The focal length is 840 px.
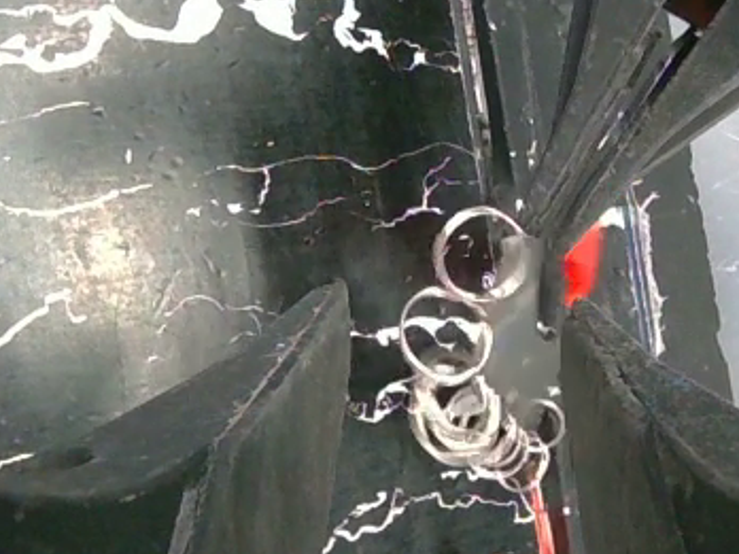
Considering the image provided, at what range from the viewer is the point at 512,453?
0.325m

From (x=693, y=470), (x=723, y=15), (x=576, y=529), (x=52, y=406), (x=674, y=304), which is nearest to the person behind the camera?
(x=693, y=470)

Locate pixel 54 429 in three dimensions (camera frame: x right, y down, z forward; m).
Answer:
(-0.085, 0.041, 0.241)

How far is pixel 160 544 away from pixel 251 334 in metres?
0.209

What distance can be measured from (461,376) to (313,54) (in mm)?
128

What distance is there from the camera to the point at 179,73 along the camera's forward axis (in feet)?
0.869

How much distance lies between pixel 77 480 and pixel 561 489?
0.298 m

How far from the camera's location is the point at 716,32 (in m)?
0.165

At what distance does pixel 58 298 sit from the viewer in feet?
0.799

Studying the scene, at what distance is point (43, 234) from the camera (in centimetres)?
24.2

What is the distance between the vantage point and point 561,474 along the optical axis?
342 mm

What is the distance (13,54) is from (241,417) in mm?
188

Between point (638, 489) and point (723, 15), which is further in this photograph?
point (723, 15)

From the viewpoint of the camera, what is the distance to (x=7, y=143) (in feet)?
0.783

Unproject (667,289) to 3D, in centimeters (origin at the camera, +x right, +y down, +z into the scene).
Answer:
(13.9, 0.6, 37.9)

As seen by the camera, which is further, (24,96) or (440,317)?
(440,317)

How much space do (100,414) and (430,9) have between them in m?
0.188

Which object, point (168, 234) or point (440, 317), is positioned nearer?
point (168, 234)

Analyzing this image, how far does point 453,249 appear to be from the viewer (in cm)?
31.6

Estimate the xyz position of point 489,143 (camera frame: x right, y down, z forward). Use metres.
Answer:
(0.049, -0.054, 0.331)

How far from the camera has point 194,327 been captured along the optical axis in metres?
0.263

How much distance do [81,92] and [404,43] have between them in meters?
0.120

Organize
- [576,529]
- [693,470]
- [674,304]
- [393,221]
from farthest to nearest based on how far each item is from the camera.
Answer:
[674,304]
[576,529]
[393,221]
[693,470]
